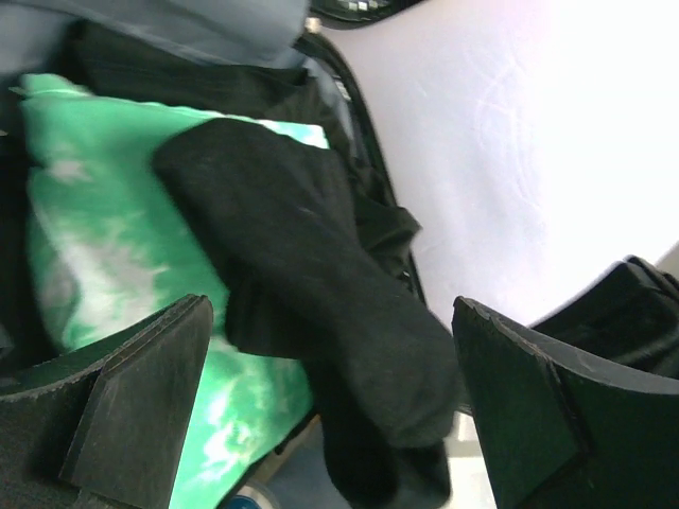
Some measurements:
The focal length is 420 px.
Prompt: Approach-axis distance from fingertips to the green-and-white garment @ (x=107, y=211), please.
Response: Approx. 0.068m

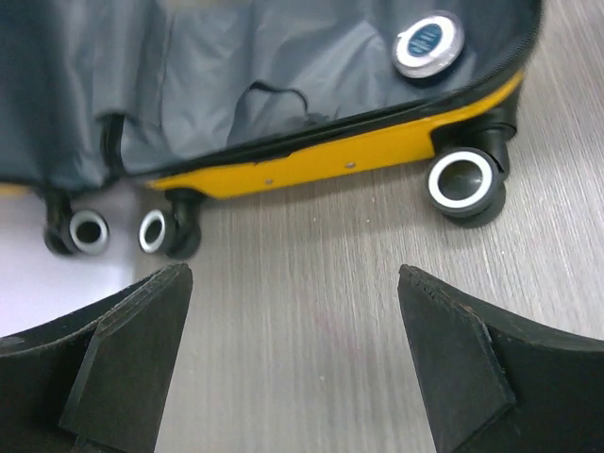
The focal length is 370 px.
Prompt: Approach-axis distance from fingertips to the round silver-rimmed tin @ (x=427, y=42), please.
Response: Approx. 0.273m

